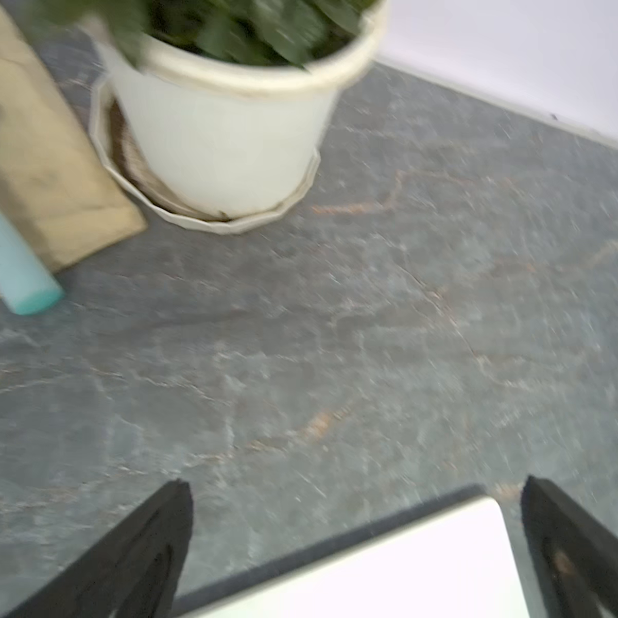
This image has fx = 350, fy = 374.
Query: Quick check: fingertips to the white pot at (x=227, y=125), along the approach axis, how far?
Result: 13.2 centimetres from the fingertips.
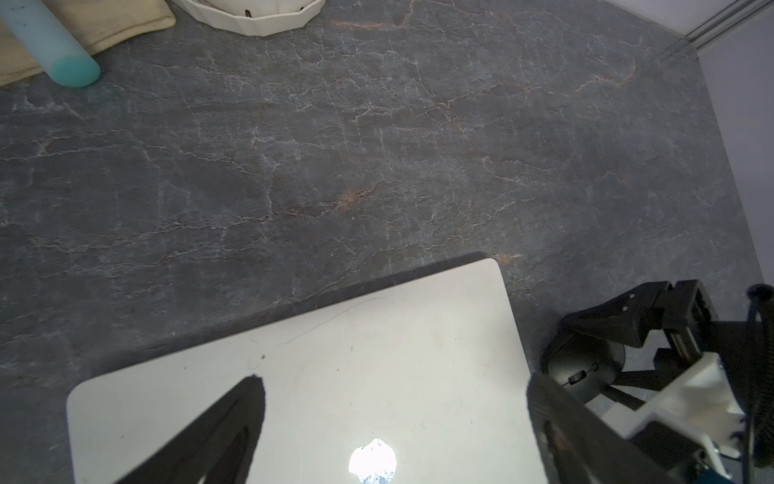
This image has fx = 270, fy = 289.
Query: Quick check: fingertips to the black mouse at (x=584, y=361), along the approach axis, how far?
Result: 11.0 centimetres from the fingertips.
